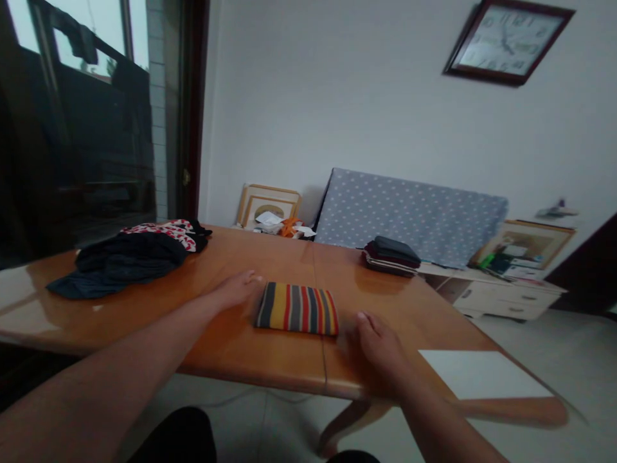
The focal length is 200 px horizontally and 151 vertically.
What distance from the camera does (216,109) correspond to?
1.410m

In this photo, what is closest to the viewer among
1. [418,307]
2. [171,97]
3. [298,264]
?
[418,307]

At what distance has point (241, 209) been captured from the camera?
1.751 meters

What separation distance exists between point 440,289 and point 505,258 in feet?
2.296

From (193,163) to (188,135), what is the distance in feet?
0.687

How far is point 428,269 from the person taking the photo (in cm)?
180.0

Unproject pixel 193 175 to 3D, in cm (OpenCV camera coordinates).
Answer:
(-79.7, -50.5, 136.4)

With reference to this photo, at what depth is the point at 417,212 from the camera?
162.3cm

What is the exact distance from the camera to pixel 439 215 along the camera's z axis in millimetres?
1647

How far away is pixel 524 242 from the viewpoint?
215.9cm

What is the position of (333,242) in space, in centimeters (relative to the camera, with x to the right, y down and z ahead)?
(19.1, 12.6, 165.7)

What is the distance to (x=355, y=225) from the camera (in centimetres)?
163.8

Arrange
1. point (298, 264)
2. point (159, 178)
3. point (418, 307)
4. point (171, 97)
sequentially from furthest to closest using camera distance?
point (159, 178), point (171, 97), point (298, 264), point (418, 307)

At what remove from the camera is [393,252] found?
0.803 m

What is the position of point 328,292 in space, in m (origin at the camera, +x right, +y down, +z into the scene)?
(0.048, 0.215, 0.536)

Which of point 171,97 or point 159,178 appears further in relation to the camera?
point 159,178

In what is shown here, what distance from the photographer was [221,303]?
33.2 centimetres

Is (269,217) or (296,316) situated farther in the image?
(269,217)

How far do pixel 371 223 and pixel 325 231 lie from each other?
36.0 centimetres

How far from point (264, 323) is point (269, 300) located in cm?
6.8

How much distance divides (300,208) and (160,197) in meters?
1.090

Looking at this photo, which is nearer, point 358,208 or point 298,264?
point 298,264

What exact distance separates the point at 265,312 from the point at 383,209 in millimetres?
1380
